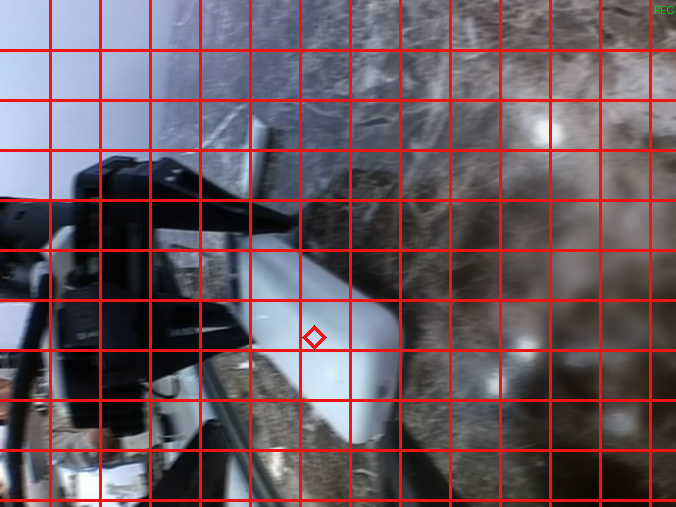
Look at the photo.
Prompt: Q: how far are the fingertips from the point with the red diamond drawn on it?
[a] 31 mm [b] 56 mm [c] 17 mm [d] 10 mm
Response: b

